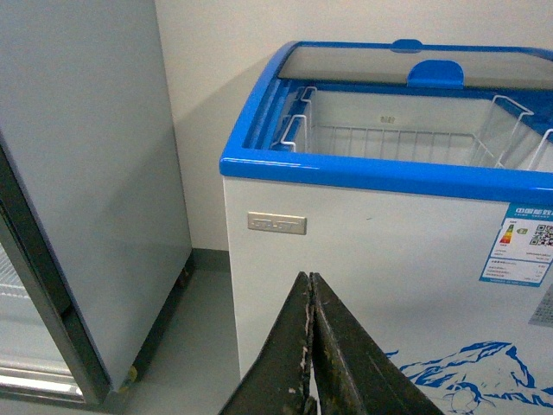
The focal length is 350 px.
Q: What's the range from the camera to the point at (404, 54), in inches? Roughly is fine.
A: The camera is 27 in from the point at (404, 54).
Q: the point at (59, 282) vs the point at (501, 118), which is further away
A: The point at (501, 118) is the farther one.
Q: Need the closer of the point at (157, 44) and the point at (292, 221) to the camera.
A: The point at (292, 221), it seems.
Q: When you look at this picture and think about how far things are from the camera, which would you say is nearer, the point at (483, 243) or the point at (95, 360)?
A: The point at (483, 243).
